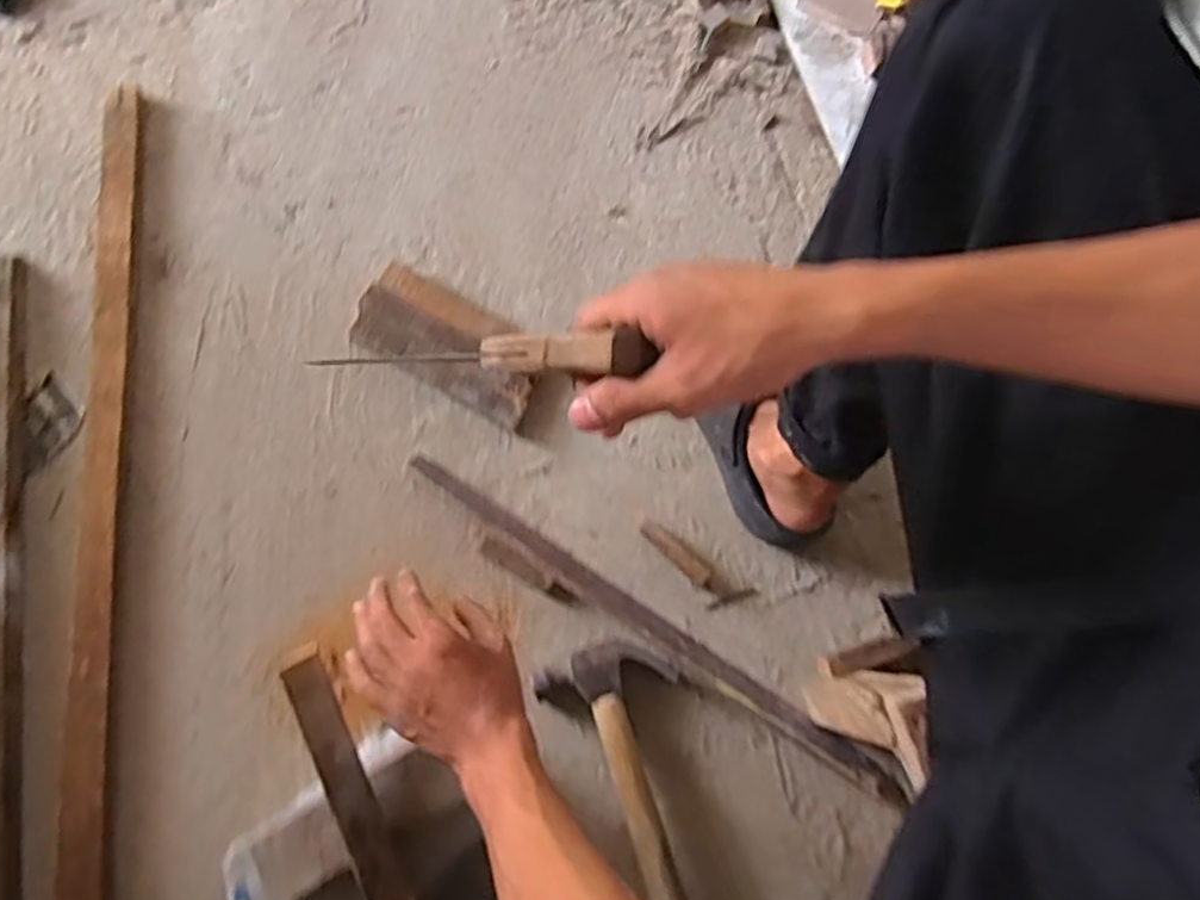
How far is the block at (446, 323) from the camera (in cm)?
82.8
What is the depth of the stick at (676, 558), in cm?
74.6
